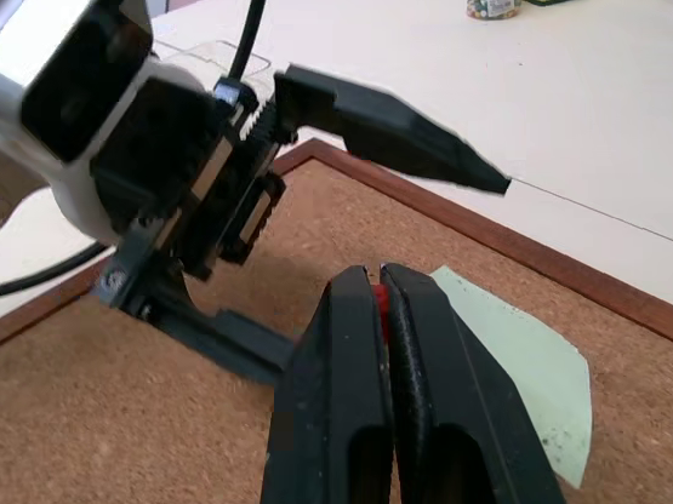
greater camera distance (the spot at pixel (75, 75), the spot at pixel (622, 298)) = spot at pixel (622, 298)
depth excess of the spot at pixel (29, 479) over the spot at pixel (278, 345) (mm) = 61
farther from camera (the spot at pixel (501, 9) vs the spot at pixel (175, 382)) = spot at pixel (501, 9)
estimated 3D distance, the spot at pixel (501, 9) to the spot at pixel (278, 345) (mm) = 510
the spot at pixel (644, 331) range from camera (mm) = 206
